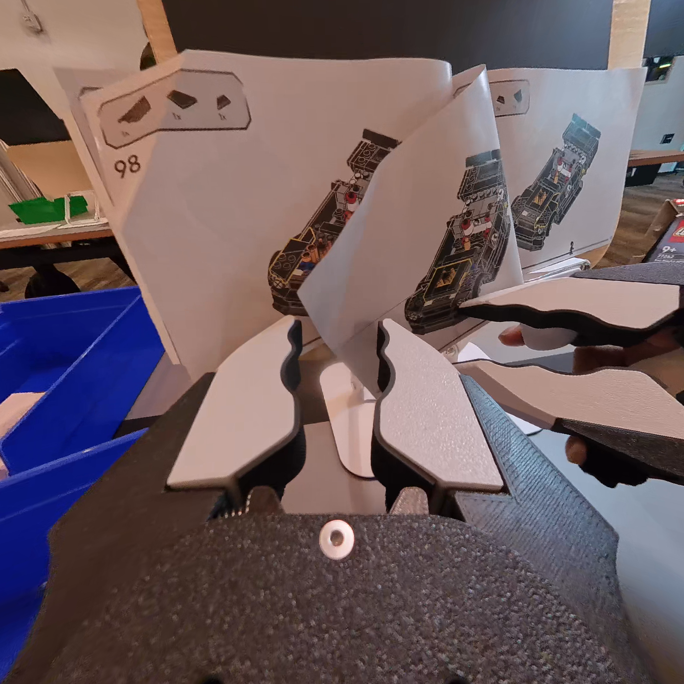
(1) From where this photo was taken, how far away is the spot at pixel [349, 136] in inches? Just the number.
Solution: 5.3
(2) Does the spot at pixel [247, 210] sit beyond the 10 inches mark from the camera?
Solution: No.
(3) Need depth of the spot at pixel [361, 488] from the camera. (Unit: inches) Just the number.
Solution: 10.3
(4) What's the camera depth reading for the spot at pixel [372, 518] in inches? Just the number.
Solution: 2.1
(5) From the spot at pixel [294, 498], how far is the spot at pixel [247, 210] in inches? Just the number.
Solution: 9.5
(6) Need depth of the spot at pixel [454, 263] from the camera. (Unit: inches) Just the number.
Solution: 6.7
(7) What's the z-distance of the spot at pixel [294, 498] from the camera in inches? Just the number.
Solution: 10.2
